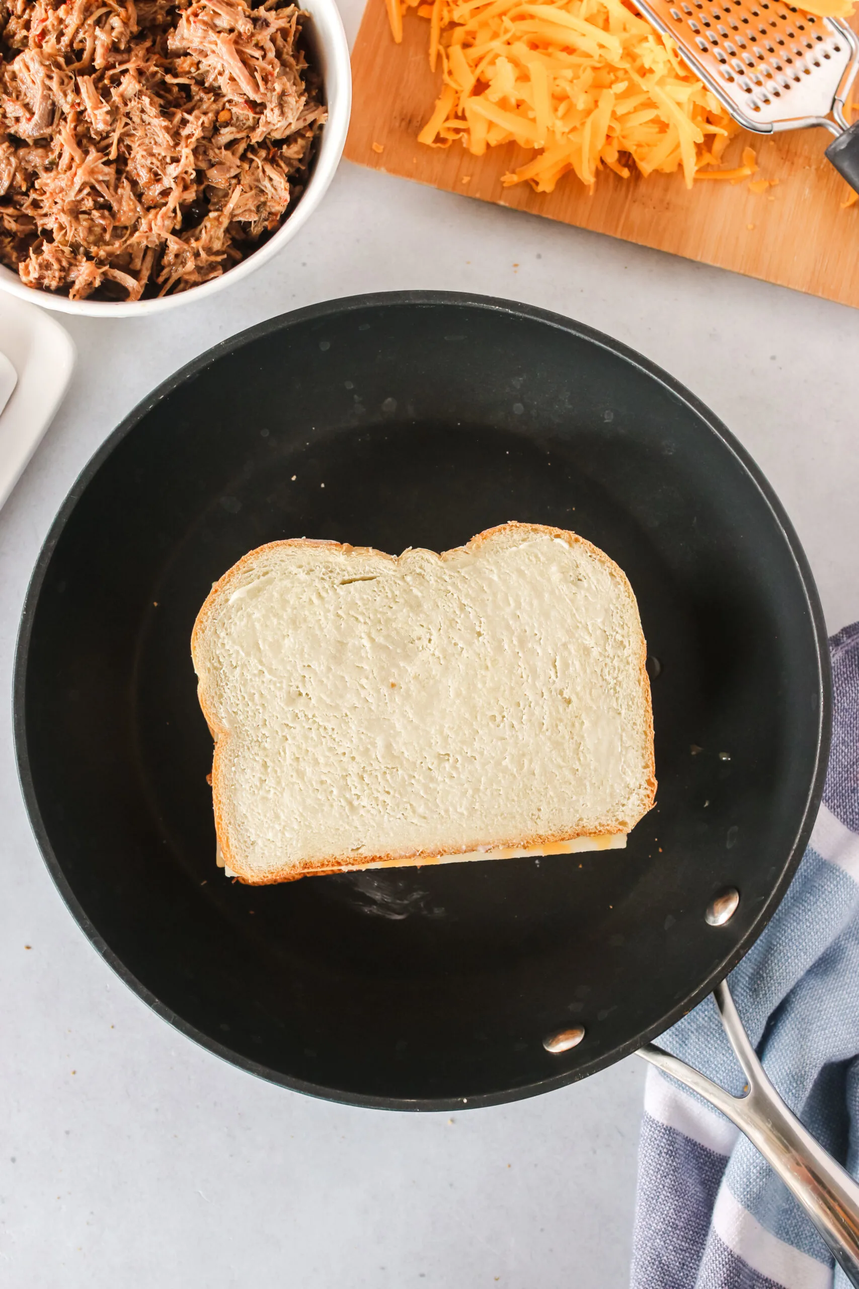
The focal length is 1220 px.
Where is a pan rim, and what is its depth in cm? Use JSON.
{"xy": [502, 309], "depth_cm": 37.7}
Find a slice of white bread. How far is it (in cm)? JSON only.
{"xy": [424, 705], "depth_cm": 37.7}
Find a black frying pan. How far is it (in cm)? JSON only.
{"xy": [395, 486], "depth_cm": 40.9}
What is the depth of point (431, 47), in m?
0.39
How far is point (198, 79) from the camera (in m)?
0.34
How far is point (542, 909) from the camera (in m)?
0.41
